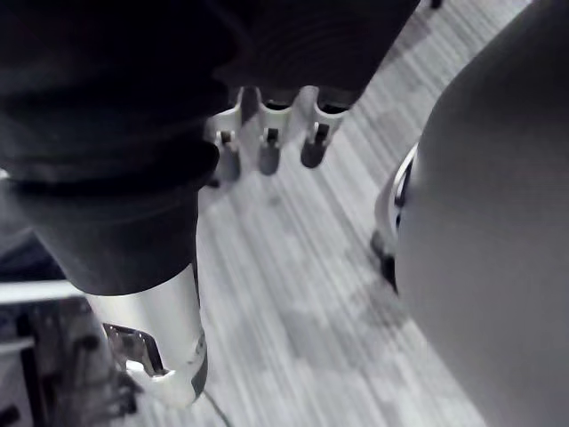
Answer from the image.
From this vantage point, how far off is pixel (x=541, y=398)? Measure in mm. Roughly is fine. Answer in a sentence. Pixel (x=541, y=398) appears at a camera distance of 123 millimetres.
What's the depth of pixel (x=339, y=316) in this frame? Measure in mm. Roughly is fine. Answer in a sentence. From the lens, pixel (x=339, y=316) is about 601 millimetres away.
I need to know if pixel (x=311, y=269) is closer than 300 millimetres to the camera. no
